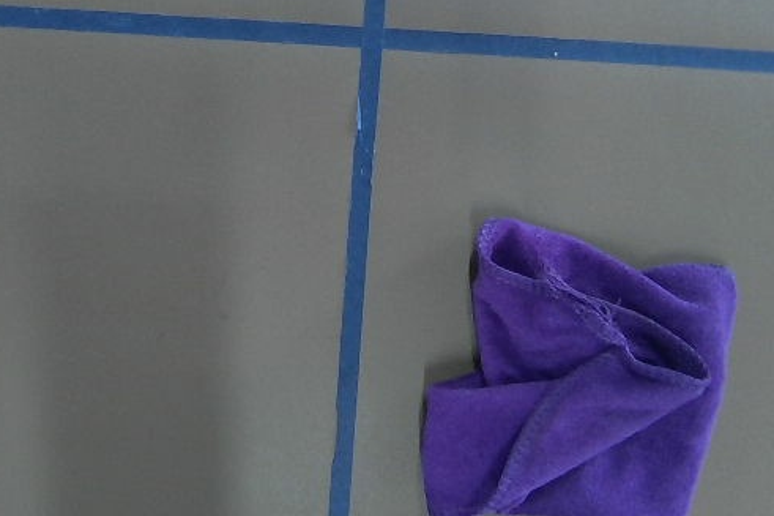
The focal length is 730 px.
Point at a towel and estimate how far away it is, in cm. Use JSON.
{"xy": [582, 420], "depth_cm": 32.0}
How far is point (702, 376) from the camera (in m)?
0.31
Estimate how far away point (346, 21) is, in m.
0.35
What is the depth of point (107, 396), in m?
0.36
